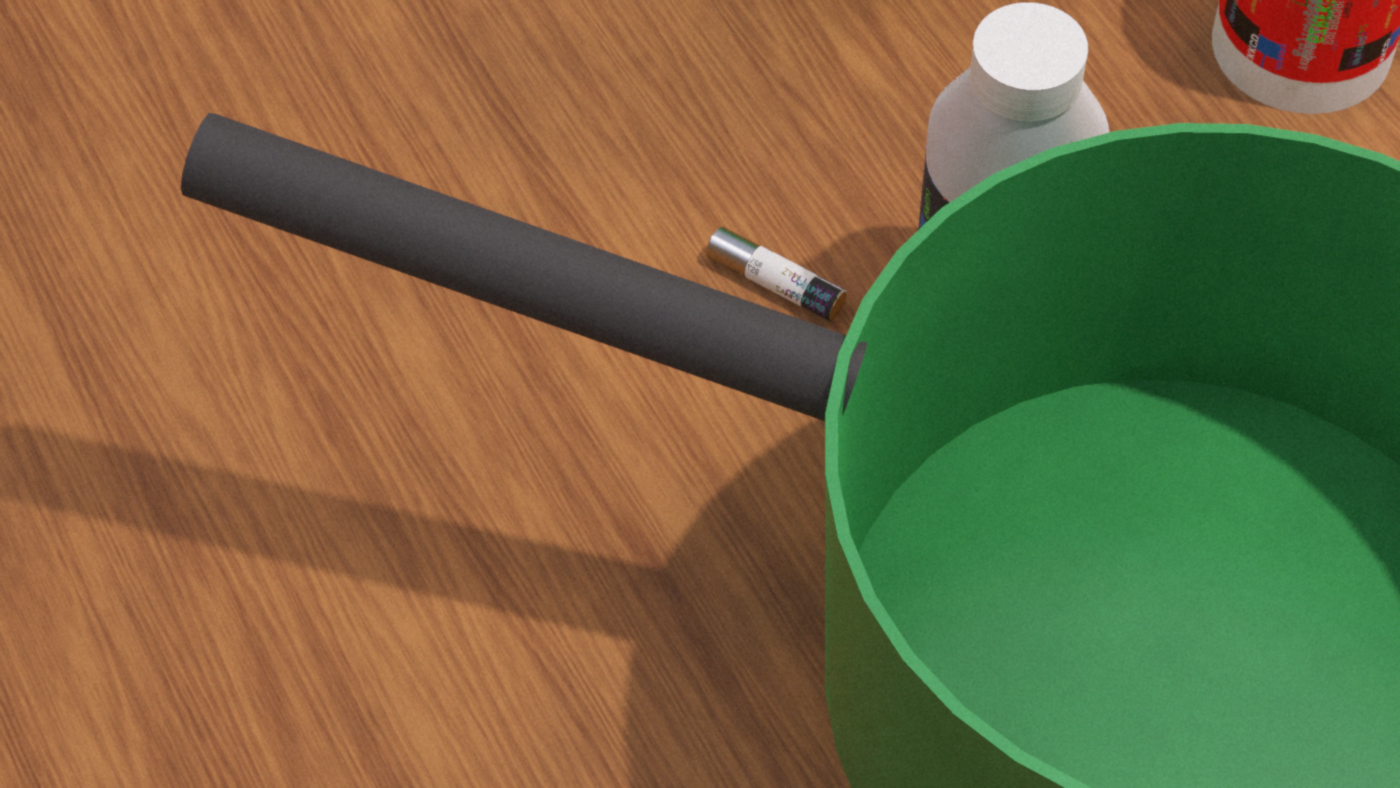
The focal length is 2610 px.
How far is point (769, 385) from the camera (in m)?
0.639
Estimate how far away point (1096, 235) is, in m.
0.704
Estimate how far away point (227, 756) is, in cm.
70.7
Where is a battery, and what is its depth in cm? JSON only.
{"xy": [776, 273], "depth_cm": 78.0}
